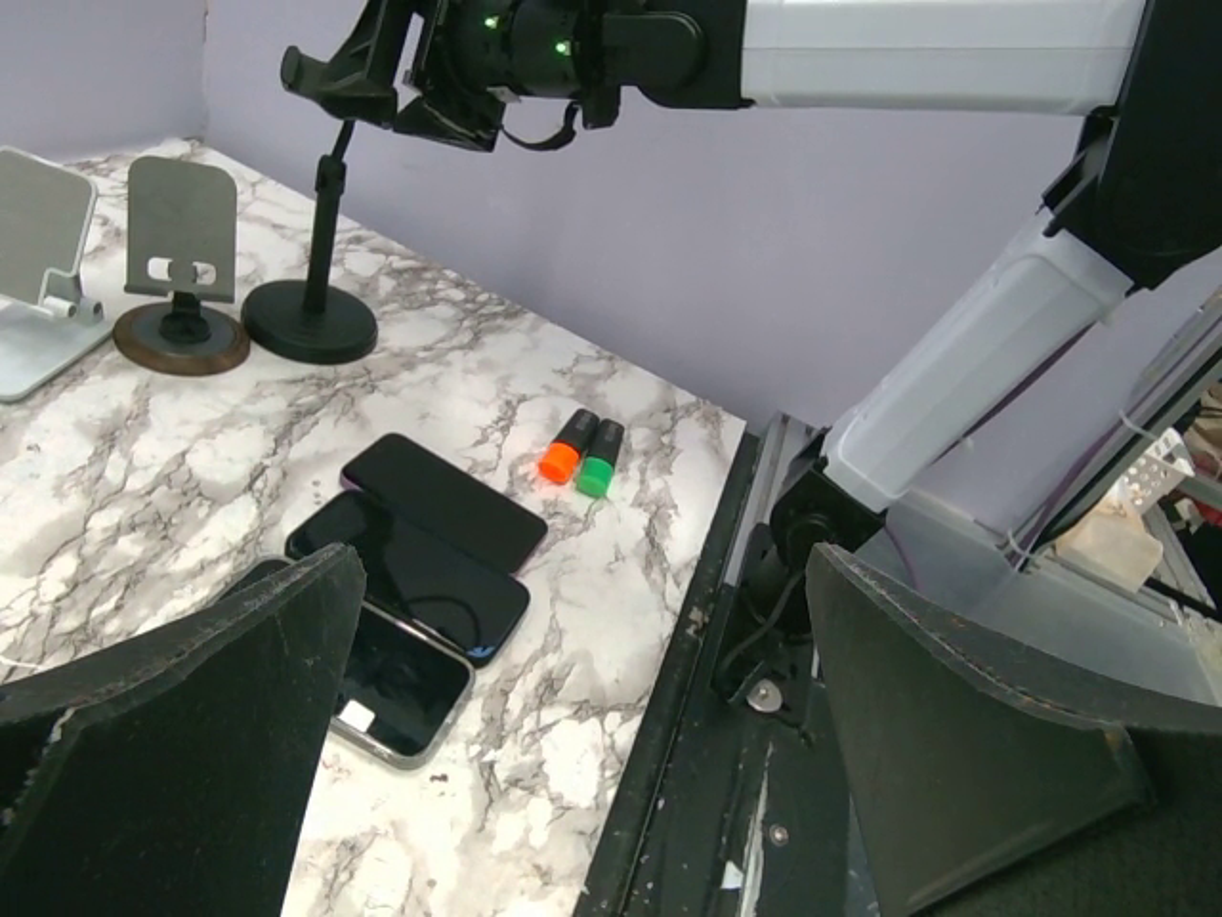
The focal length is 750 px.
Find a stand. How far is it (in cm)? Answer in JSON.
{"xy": [312, 323], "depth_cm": 63.7}
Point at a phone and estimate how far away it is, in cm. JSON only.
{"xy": [440, 497], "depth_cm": 54.8}
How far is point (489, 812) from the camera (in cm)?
39.8
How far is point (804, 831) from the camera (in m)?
0.455
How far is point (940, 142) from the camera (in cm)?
65.5
